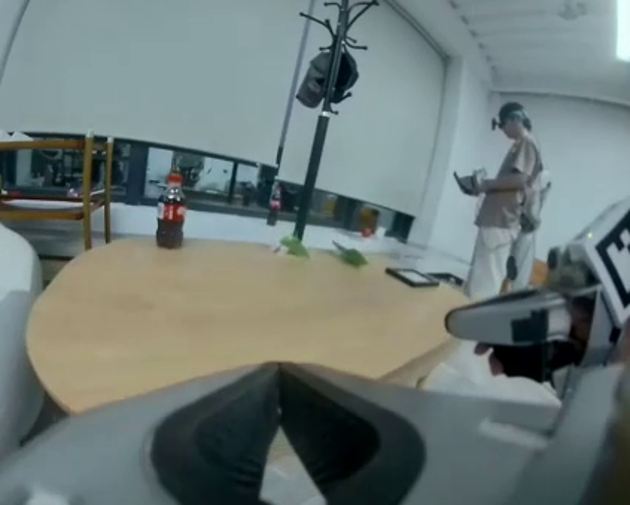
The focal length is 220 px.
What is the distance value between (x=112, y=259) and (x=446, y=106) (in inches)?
118.97

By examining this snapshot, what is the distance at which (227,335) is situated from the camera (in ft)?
0.763

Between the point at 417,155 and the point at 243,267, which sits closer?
the point at 243,267

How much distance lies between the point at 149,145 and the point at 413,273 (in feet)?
4.478

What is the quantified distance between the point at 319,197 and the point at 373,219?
67.5 centimetres

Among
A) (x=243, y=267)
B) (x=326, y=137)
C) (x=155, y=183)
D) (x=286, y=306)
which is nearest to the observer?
(x=286, y=306)

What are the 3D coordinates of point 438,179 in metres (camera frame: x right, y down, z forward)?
(1.326, -0.754, 2.250)

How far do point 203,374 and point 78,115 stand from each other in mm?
1400

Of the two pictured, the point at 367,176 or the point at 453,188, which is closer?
the point at 367,176

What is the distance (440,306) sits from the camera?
1.682 ft

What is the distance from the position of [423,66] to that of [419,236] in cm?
177.1

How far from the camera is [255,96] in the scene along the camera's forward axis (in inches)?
44.55

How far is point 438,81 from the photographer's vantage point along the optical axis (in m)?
2.011

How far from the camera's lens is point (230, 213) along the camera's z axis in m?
1.403

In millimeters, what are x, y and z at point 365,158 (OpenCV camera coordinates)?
(423, -750, 1754)

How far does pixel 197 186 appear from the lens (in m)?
1.393

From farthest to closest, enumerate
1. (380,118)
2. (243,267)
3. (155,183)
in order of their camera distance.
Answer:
(380,118) > (155,183) > (243,267)

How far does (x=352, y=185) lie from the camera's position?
1.764 metres

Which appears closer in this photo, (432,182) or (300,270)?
(300,270)

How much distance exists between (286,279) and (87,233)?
63.4 centimetres

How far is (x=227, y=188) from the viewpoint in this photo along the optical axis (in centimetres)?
151.5

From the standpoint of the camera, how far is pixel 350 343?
288 mm

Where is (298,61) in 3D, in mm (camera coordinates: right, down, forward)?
(-56, -1228, 1190)
